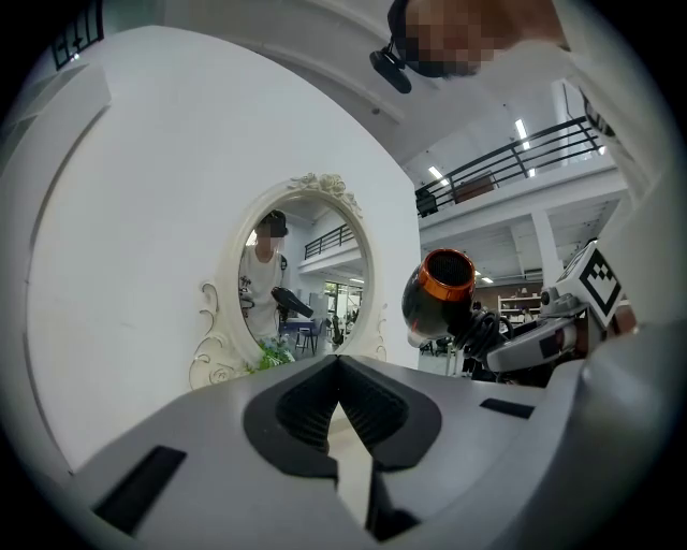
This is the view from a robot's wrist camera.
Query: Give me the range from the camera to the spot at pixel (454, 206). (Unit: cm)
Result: Maybe 228.7cm.
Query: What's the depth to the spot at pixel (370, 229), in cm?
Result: It's 63.4cm away.
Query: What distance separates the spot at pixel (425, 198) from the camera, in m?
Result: About 2.953m from the camera.
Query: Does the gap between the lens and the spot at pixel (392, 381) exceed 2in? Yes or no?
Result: Yes
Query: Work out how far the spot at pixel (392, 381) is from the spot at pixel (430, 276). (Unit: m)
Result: Around 0.101m.
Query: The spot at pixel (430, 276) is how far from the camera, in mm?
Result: Depth: 134mm.
